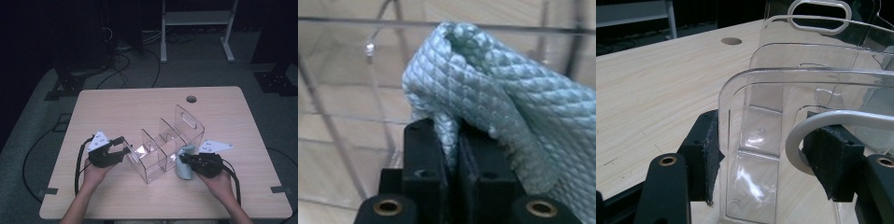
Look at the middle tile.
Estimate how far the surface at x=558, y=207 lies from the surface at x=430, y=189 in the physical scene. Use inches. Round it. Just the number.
1
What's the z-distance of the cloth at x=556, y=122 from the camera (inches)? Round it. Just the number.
4
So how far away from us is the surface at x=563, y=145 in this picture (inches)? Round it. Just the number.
4
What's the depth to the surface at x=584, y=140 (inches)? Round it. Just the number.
4
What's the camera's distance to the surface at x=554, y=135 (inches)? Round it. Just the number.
4
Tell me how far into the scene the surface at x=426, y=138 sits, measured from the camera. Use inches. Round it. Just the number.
4
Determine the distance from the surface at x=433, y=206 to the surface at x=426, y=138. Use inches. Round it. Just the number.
1
